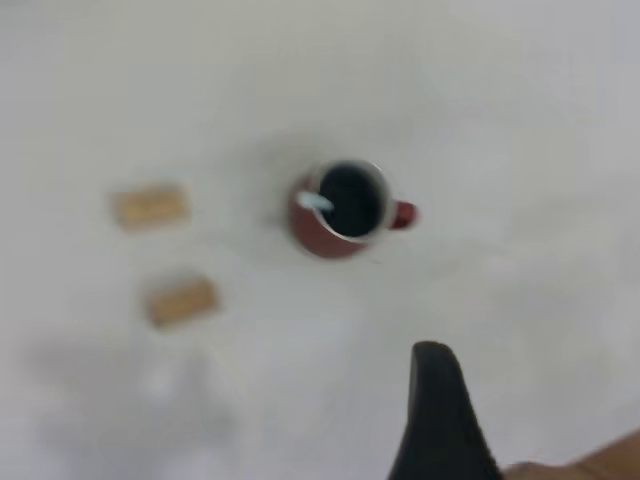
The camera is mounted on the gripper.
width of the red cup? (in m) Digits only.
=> 0.099
